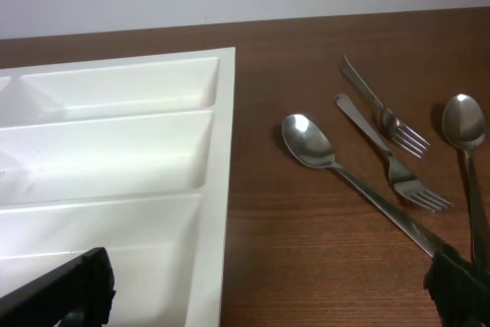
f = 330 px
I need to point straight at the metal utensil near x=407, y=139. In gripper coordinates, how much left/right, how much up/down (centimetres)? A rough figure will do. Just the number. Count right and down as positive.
14, 6
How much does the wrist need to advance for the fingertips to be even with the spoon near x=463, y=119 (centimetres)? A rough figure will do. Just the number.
24
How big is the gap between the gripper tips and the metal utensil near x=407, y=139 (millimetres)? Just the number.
280
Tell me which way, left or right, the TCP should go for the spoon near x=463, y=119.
right
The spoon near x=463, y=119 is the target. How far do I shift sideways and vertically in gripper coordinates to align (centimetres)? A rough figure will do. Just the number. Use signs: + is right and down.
19, 4
